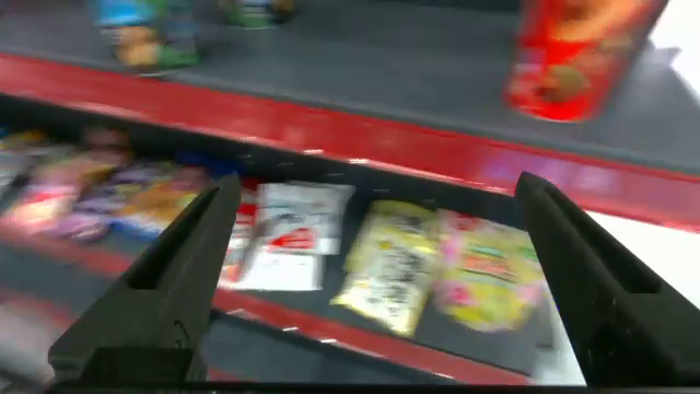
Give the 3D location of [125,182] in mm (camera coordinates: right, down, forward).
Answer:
(-505, -32, 822)

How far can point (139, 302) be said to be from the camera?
0.074 m

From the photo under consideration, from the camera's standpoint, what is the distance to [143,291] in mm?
76

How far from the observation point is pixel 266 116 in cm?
31.1

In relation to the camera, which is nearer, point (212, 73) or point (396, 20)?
point (212, 73)

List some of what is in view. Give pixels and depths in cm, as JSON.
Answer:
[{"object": "red can", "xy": [569, 55], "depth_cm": 24.7}]

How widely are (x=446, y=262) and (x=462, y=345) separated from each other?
148 mm

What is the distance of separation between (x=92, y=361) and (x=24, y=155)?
1090 mm

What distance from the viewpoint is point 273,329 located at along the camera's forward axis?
0.797m

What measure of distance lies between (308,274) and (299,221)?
10.6cm

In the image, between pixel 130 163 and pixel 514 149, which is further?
pixel 130 163

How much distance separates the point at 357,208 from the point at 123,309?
0.712 meters

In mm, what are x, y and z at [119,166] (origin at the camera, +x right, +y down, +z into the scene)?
(-542, -70, 861)

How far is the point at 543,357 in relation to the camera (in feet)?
1.966

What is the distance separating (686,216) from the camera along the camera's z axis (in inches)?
10.06

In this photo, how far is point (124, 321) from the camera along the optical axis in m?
0.069

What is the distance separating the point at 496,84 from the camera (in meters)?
0.329

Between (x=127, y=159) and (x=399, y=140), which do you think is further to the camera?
(x=127, y=159)
